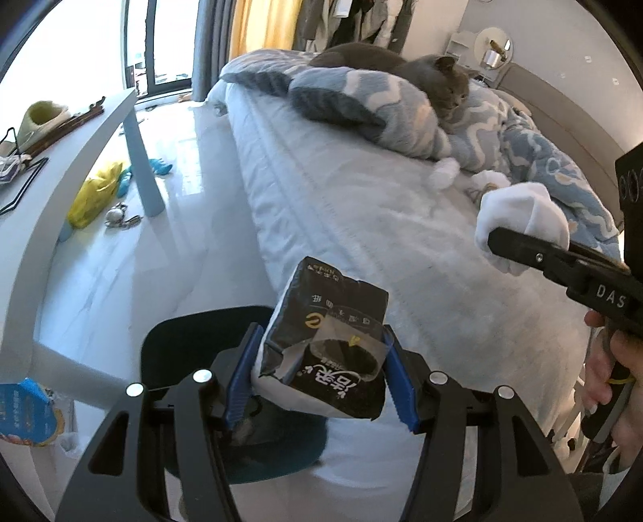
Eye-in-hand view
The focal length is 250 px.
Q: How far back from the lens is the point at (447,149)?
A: Roughly 0.324 metres from the viewpoint.
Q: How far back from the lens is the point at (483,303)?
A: Roughly 0.173 metres from the viewpoint.
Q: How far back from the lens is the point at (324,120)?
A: Roughly 0.339 metres from the viewpoint.
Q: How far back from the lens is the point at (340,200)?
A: Roughly 0.243 metres from the viewpoint.
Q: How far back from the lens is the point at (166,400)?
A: Roughly 0.063 metres from the viewpoint.
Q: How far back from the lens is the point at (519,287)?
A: Roughly 0.194 metres from the viewpoint.
